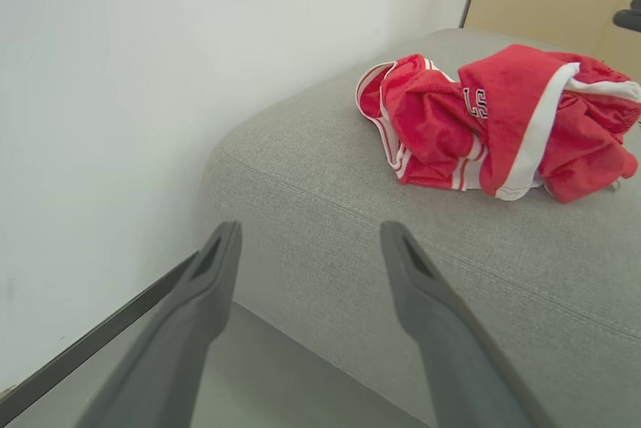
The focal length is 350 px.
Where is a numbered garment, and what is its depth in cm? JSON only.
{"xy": [515, 129], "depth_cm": 28.6}
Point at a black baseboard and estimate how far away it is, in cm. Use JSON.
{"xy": [22, 395], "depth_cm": 50.5}
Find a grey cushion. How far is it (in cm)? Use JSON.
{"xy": [566, 272], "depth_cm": 30.3}
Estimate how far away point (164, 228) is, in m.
0.638
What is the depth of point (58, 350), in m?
0.543
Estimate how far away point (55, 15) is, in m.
0.351
